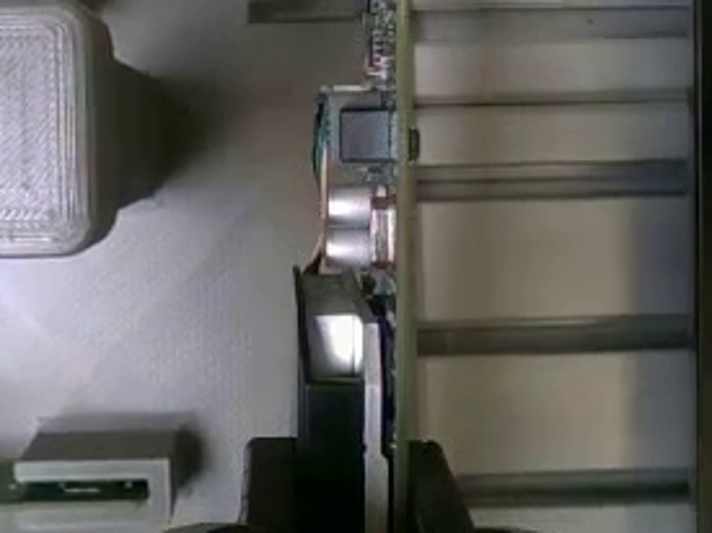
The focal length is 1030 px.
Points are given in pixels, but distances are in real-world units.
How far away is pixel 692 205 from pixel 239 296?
0.110 metres

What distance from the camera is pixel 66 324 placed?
248 mm

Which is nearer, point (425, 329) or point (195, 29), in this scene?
point (195, 29)

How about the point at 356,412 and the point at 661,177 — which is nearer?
the point at 356,412

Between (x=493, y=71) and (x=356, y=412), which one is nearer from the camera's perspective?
(x=356, y=412)

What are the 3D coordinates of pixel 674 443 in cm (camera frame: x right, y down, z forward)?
(8.0, 4.4, 27.1)

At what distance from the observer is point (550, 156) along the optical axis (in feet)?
0.850

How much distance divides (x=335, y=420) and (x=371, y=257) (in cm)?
2.5

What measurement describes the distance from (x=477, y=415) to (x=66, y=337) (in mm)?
104

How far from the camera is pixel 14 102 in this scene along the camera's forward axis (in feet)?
0.351

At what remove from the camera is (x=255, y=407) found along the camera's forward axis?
0.836ft

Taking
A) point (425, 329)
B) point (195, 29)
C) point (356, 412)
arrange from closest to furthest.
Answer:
point (356, 412), point (195, 29), point (425, 329)

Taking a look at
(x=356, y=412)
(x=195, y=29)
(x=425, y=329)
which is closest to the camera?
(x=356, y=412)

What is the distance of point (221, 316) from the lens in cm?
25.1

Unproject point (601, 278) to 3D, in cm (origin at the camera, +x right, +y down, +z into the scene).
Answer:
(6.1, 0.2, 26.4)

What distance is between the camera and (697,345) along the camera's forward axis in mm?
250

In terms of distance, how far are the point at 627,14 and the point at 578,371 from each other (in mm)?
90

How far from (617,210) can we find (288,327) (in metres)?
0.087

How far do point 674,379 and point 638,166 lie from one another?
0.178ft

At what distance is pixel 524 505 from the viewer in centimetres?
26.9

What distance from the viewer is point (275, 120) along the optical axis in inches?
9.68

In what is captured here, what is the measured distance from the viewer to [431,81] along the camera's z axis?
254 millimetres

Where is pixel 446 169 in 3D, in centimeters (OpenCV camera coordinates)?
(2.2, -2.5, 25.8)
